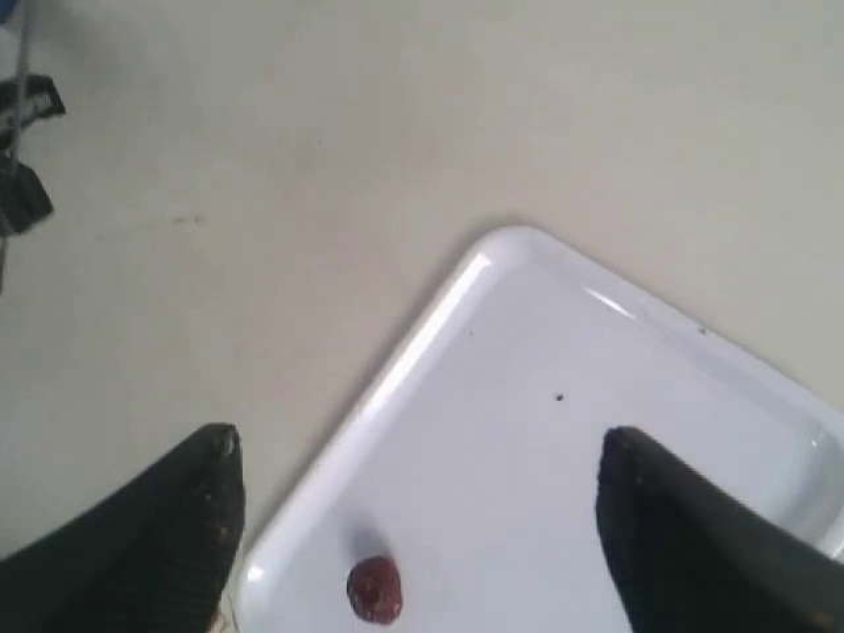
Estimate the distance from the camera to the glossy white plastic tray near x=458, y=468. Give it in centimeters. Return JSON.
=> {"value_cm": 30.8}
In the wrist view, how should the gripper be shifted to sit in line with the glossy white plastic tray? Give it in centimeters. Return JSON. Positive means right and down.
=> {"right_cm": 2.0, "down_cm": 11.5}
